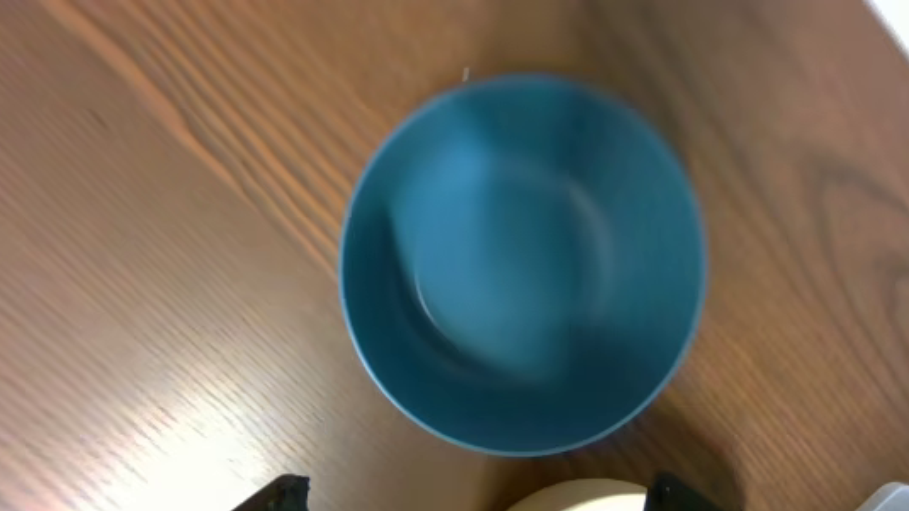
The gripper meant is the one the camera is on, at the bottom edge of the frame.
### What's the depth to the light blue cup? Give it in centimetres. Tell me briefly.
I'd estimate 30.7 cm.

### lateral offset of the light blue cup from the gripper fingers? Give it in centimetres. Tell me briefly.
Should be 3.2 cm to the right.

